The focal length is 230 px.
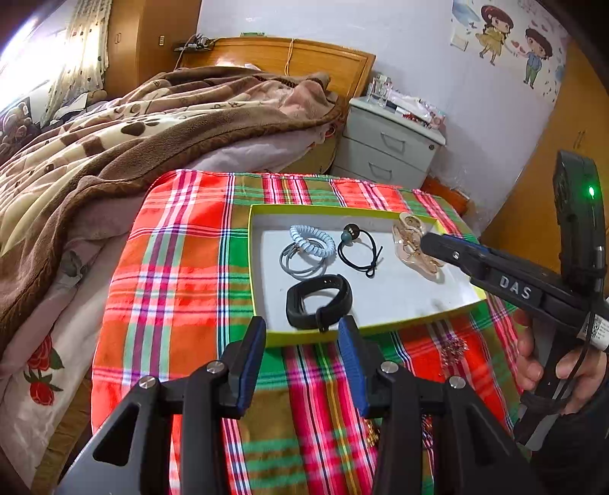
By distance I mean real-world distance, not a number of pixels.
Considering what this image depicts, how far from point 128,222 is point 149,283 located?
229mm

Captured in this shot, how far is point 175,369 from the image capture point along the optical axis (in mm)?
150

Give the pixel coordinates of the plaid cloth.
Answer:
(171,274)

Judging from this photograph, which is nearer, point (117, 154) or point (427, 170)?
point (117, 154)

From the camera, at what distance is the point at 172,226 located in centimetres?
23.6

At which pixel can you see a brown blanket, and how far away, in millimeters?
(133, 133), 476 millimeters

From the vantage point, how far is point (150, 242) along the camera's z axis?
21.8 cm

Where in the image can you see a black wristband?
(318,301)

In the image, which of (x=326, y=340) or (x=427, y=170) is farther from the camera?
(x=427, y=170)

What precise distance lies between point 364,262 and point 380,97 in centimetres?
81.7

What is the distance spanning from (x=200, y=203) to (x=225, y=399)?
0.841ft

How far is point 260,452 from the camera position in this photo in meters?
0.13

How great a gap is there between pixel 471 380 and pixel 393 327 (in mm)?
133

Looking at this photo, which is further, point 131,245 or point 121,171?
point 121,171

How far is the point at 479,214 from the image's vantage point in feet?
3.68

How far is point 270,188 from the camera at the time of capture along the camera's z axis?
327 mm

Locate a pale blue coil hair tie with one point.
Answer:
(312,244)

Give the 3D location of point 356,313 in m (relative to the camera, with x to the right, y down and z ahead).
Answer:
(0.053, 0.050, 0.217)

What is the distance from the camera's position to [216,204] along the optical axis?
0.893 ft

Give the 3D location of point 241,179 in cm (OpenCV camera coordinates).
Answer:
(-8.7, -12.0, 32.0)

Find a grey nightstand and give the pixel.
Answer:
(388, 145)

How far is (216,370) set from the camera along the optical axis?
74 mm
